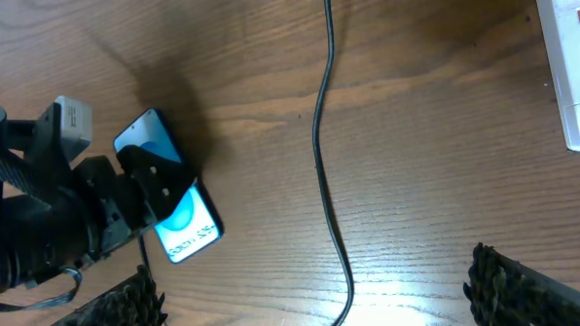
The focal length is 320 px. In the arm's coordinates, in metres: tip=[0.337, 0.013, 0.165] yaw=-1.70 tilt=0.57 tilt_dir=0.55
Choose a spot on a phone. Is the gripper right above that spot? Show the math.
Phone: pixel (190, 230)
Spot straight below the gripper: (383, 218)
Error right in the image ≈ -0.192 m
Error up in the image ≈ -0.022 m
Image right, in the arm's axes = (cos(yaw), sin(yaw)) = (cos(-1.70), sin(-1.70)) = (-0.129, -0.992)
Image up, in the arm's axes = (-sin(yaw), cos(yaw)) = (0.992, -0.129)
Move = error right * image right + error up * image up = -0.192 * (-0.129, -0.992) + (-0.022) * (0.992, -0.129) = (0.003, 0.193) m
Target = tip + move = (0.337, 0.013) + (0.003, 0.193) = (0.340, 0.206) m
Length of the move = sqrt(0.003^2 + 0.193^2) = 0.193 m
Lined up (within 0.02 m)? 0.193 >= 0.02, so no
